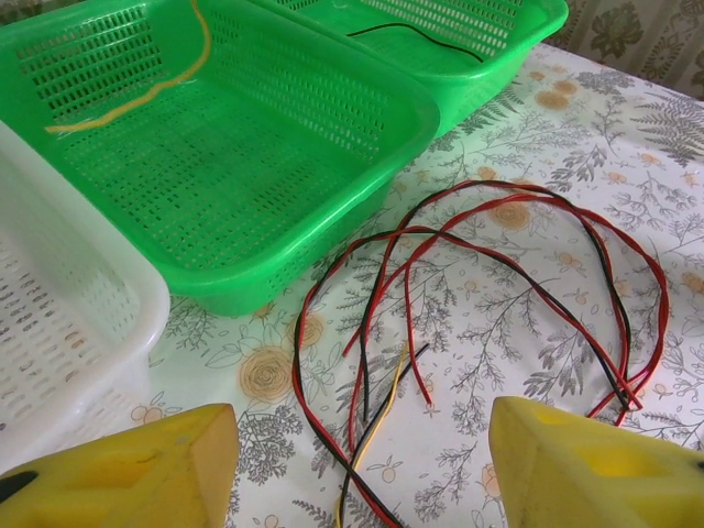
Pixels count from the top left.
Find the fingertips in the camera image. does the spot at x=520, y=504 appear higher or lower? lower
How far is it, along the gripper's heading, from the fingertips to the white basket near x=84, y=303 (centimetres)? about 19.5 centimetres
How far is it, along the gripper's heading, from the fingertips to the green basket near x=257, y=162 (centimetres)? about 35.7 centimetres
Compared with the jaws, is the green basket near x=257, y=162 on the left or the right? left
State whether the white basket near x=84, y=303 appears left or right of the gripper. left
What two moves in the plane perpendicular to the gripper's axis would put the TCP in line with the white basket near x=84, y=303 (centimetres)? 19.9 centimetres to the left and 8.8 centimetres down
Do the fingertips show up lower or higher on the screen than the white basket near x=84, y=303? lower
